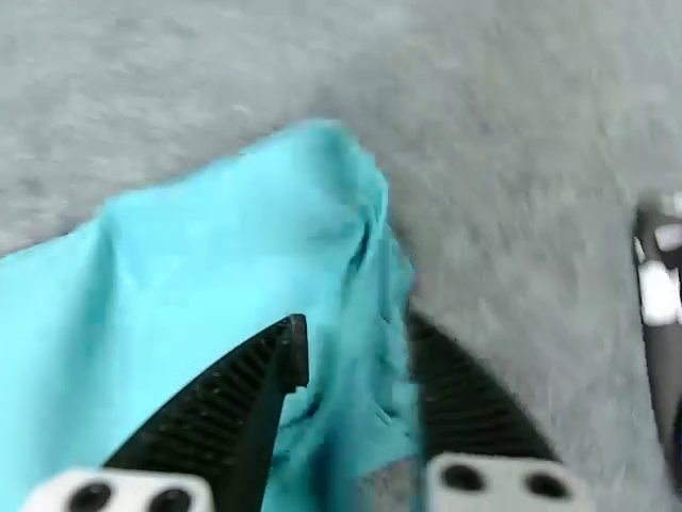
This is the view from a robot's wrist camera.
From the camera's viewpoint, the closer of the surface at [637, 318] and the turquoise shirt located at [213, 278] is the turquoise shirt located at [213, 278].
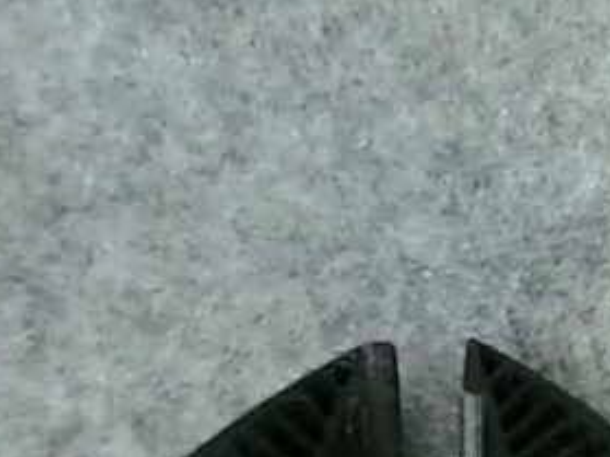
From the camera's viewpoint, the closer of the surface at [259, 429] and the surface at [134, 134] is the surface at [259, 429].
